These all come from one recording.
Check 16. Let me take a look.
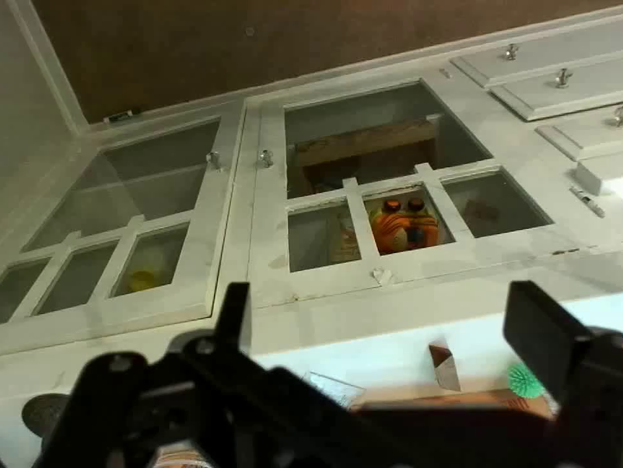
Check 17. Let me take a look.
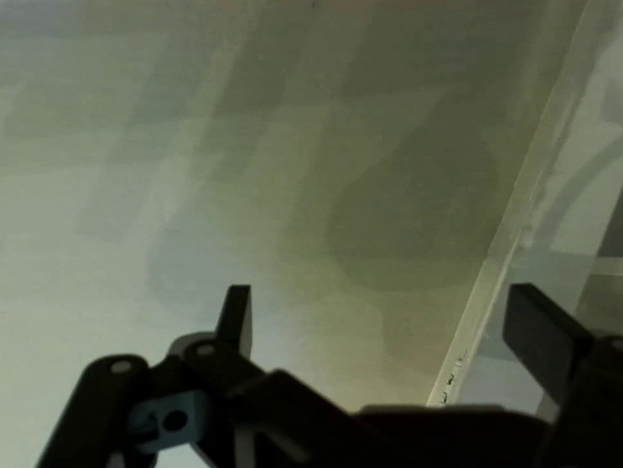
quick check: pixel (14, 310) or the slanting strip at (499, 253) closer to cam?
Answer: Should be pixel (14, 310).
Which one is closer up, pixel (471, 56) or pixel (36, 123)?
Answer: Pixel (36, 123) sits closer.
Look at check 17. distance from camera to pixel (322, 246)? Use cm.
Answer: Around 62.9 cm.
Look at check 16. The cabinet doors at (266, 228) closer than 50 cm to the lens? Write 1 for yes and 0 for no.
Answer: 0
